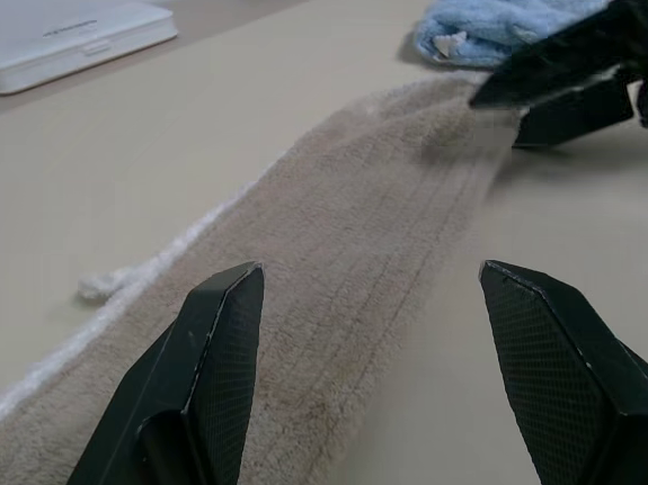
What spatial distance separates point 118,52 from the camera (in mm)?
447

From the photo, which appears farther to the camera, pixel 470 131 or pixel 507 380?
pixel 470 131

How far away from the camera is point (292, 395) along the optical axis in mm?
132

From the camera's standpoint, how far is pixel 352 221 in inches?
7.92

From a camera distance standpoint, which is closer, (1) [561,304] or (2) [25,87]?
(1) [561,304]

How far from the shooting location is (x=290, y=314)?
15.6 cm

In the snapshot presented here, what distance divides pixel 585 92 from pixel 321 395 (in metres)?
0.21

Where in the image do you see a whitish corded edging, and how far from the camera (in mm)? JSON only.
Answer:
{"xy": [141, 276], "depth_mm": 192}

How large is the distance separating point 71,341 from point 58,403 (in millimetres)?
32

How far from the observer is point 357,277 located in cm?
16.9

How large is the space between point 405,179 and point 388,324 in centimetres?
9.8

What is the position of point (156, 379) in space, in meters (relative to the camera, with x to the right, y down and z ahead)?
(-0.024, 0.020, 0.063)

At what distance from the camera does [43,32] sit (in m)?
0.44

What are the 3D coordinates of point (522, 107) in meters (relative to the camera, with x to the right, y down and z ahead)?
(0.103, -0.070, 0.227)

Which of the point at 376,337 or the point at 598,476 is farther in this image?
the point at 376,337

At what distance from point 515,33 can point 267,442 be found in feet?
1.13

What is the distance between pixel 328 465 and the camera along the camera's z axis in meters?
0.12

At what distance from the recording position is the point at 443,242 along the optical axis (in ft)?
0.62
